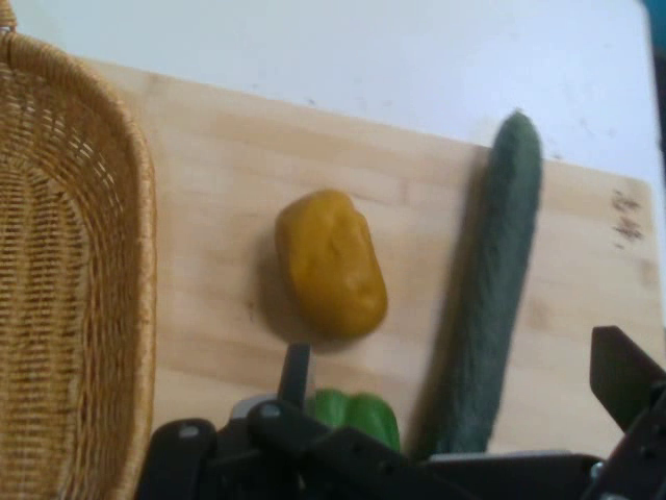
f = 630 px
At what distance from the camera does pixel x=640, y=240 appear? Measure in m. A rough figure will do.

Pixel x=640, y=240 sits about 0.45 metres away.

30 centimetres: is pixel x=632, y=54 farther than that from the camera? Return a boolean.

true

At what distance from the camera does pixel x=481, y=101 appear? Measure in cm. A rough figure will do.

That's 50 centimetres.

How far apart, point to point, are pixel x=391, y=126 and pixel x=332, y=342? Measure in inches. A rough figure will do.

I get 7 inches.

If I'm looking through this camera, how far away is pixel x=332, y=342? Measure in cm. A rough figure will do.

Around 38 centimetres.

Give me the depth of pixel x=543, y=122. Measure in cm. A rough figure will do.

Maybe 50 centimetres.

